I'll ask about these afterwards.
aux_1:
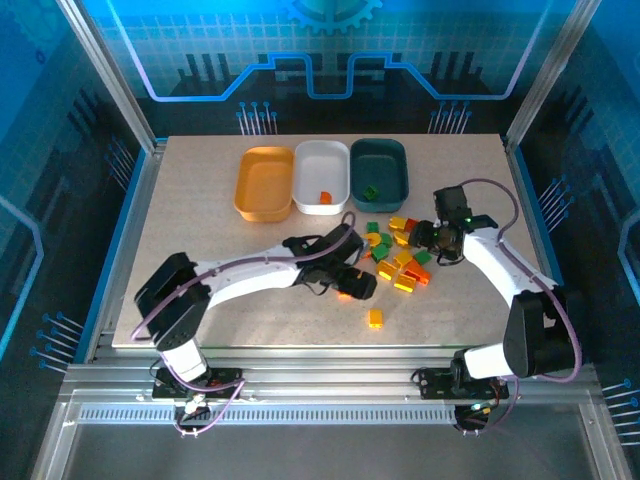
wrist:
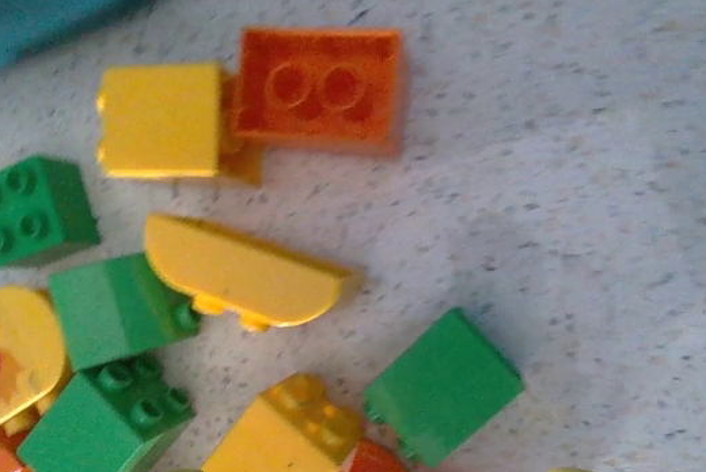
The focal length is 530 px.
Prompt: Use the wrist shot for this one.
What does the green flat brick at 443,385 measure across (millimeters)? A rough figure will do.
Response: 40 mm

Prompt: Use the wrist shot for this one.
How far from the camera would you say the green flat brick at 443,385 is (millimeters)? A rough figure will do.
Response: 157 mm

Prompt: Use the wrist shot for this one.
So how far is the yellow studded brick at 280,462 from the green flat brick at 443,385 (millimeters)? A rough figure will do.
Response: 52 mm

